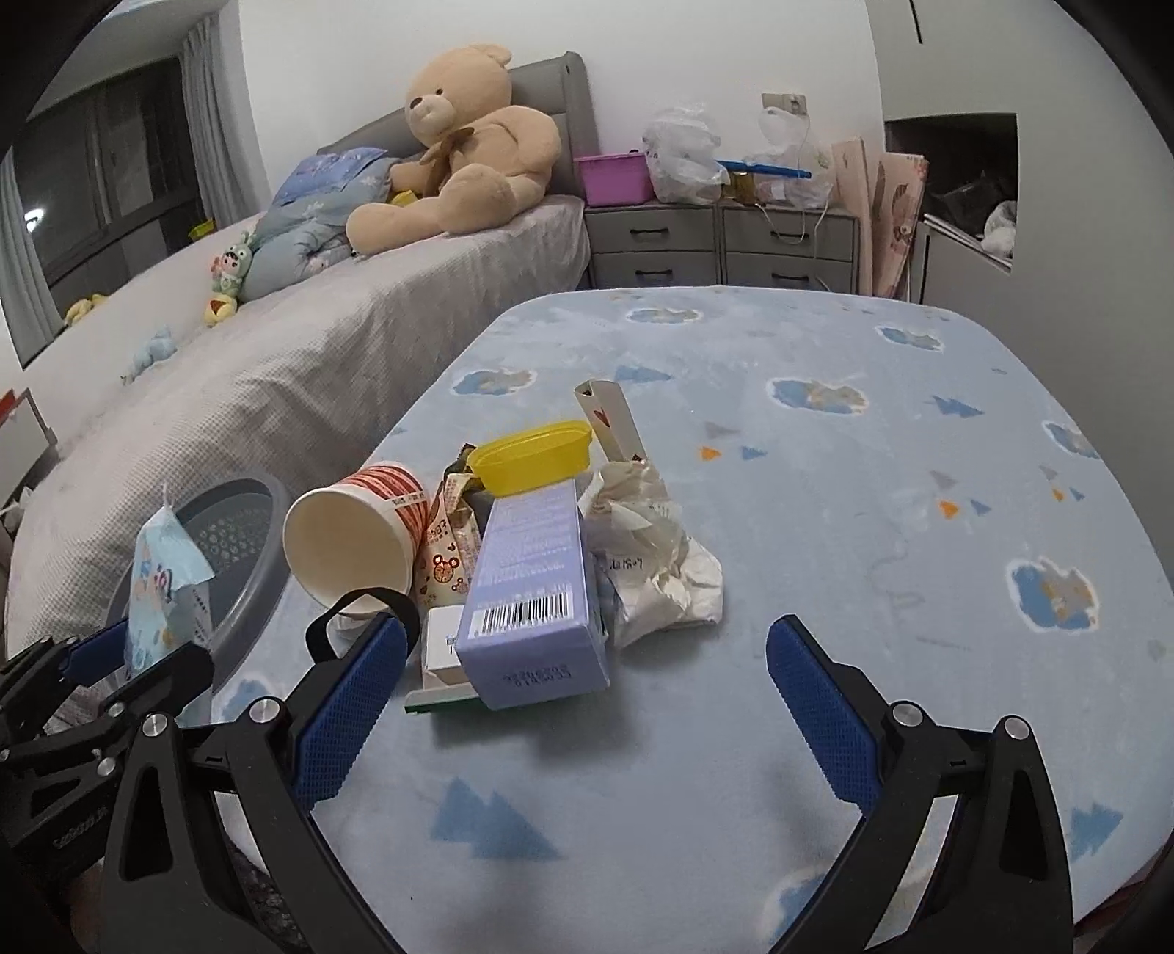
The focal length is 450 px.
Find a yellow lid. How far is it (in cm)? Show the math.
Location: (533, 456)
Opposite edges: (475, 476), (592, 441)
Apparent span = √((592 − 475)² + (476 − 441)²) = 122 px
Actual span ≈ 6.7 cm
Distance from the camera = focal length × actual span / apparent span = 450 × 6.7 / 122 = 24.7 cm
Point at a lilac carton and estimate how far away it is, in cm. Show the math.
Location: (533, 588)
Opposite edges: (463, 609), (594, 583)
Apparent span = √((594 − 463)² + (609 − 583)²) = 134 px
Actual span ≈ 4.6 cm
Distance from the camera = focal length × actual span / apparent span = 450 × 4.6 / 134 = 15.4 cm
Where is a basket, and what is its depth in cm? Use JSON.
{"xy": [243, 529], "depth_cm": 37.5}
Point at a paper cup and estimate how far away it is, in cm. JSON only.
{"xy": [353, 536], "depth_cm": 19.7}
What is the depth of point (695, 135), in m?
1.011
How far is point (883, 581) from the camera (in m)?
0.198
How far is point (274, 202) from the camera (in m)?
1.246
